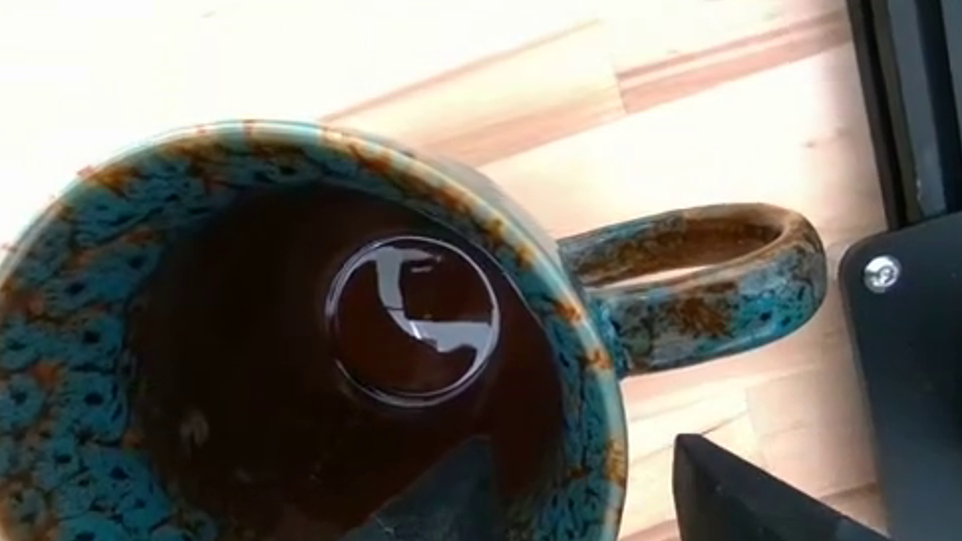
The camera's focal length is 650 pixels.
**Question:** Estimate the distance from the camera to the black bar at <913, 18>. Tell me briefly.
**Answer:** Somewhere near 17.4 cm.

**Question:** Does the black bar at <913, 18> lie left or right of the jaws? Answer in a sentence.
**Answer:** For the black bar at <913, 18>, it's right.

